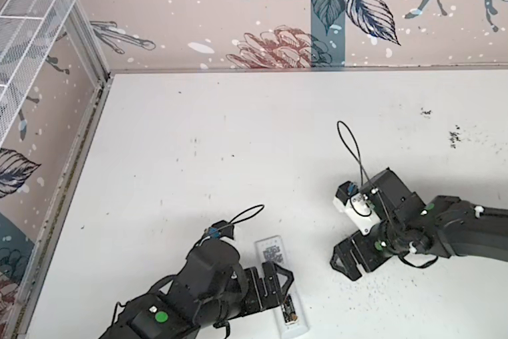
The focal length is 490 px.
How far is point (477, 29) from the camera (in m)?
1.217
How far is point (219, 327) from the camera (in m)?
0.705
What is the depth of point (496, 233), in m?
0.573
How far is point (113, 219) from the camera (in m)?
0.994
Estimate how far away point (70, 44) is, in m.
1.179
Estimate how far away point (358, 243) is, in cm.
80.9
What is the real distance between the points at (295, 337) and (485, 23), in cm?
84.3
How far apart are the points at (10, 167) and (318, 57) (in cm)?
73.7
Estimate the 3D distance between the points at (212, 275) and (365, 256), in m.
0.276
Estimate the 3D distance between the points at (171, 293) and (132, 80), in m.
0.758
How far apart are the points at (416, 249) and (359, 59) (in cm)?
68.4
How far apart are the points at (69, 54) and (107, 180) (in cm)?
35.2
